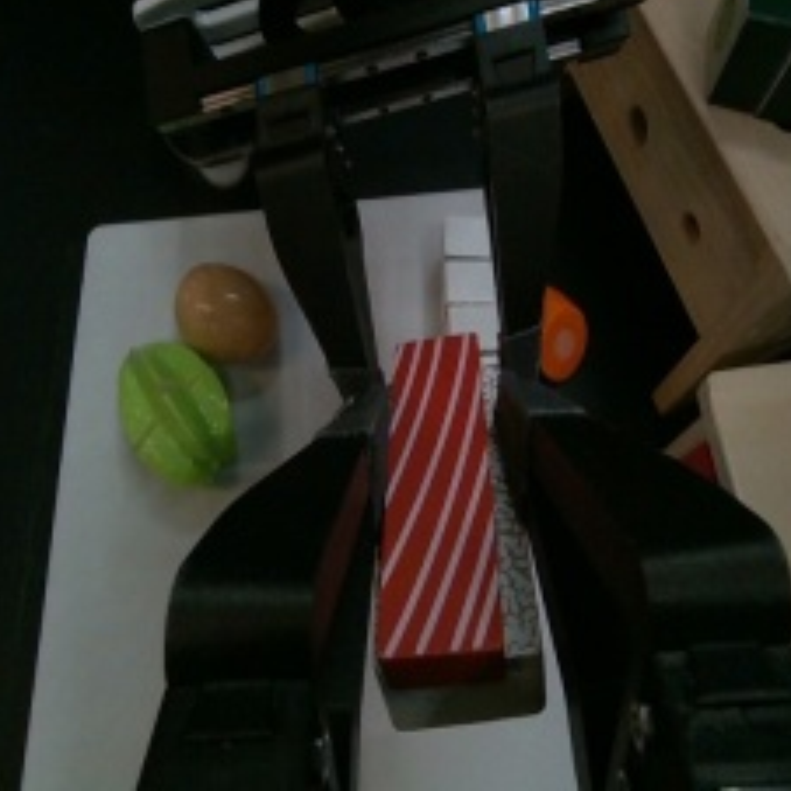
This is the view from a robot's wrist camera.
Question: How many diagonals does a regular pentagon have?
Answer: Five diagonals

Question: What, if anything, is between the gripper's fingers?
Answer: The gripper's fingers are around a red block with pale stripes.

Question: Would the brown ball at (222, 313) make it through a 110 millimetres-wide passage? Return JSON.
Answer: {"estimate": true}

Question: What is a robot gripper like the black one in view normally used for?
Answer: It is used for grasping and moving objects.

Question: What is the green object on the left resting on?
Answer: It is resting on a white board, next to a brown egg-shaped object.

